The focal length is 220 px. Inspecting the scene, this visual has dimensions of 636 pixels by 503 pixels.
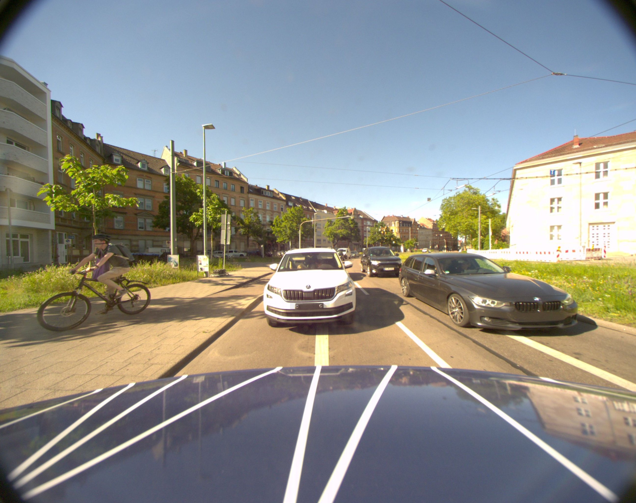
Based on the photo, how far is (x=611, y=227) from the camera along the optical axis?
2582 cm

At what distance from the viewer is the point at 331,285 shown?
14.4ft

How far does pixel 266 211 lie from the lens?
199ft

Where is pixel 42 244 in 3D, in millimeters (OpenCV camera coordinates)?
(-29044, -1012, 23398)

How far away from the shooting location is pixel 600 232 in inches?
1037

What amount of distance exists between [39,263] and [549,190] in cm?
5955

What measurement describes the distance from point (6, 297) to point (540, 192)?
4596 cm

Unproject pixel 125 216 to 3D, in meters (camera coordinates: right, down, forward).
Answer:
(-32.53, -6.27, 37.42)

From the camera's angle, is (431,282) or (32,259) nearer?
(431,282)

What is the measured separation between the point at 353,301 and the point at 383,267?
304 inches

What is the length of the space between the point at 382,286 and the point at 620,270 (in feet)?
30.0

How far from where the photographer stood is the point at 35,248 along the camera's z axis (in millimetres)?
22942

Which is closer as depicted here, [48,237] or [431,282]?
[431,282]

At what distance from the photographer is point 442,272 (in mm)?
5754

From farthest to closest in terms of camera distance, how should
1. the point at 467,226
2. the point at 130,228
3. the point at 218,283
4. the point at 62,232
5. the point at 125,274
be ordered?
the point at 467,226, the point at 130,228, the point at 62,232, the point at 218,283, the point at 125,274

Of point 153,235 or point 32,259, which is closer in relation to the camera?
point 32,259

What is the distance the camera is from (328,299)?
13.1 ft

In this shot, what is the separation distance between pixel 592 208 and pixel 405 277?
36.0m

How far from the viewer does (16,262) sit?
2105 cm

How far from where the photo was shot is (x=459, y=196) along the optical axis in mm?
55727

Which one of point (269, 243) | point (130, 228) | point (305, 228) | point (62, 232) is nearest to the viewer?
point (62, 232)

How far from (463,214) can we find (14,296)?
247ft

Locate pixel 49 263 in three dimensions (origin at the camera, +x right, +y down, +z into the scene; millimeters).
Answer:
(-28382, 1033, 23517)
